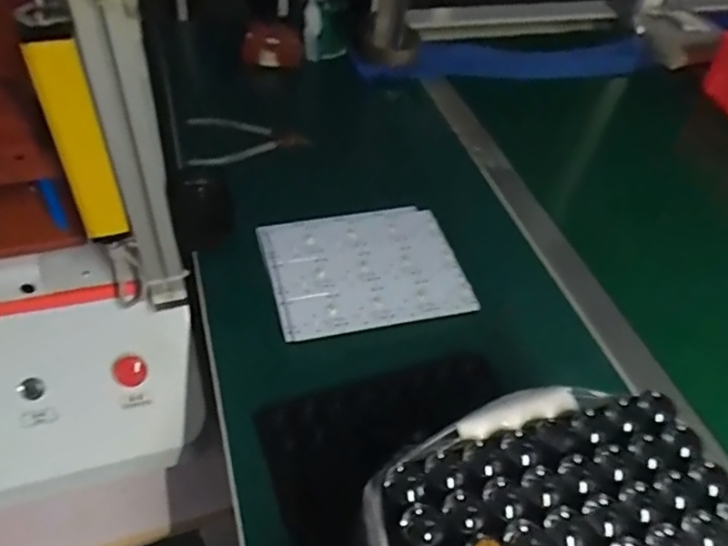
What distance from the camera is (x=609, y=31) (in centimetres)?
99.2

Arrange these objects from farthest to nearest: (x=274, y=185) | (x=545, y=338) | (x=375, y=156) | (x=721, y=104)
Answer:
(x=721, y=104)
(x=375, y=156)
(x=274, y=185)
(x=545, y=338)

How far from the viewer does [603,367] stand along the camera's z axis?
525 millimetres

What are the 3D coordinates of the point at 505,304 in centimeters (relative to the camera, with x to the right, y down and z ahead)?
(13.3, 3.0, 57.2)

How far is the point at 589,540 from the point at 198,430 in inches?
16.16

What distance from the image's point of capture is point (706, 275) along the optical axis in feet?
2.847

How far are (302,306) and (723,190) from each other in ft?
2.138

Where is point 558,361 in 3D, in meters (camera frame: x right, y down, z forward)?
(0.169, 0.077, 0.528)

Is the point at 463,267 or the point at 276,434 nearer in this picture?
the point at 276,434

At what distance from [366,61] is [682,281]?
563 millimetres

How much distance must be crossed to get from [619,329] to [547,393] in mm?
234

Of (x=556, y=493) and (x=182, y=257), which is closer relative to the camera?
(x=556, y=493)

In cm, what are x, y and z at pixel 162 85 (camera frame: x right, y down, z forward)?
(-24.1, -22.3, 72.6)

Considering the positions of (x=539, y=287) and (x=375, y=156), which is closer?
(x=539, y=287)

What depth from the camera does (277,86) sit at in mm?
814

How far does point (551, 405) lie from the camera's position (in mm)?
374

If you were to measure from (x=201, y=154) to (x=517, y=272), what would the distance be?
0.382 meters

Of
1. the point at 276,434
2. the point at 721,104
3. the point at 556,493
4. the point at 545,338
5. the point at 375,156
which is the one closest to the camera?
the point at 556,493

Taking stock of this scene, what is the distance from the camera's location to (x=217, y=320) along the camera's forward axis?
1.741 ft

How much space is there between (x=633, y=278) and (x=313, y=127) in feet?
2.040

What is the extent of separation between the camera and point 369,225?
0.626 meters

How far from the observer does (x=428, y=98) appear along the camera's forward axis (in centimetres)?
83.2

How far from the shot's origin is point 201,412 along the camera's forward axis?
605mm
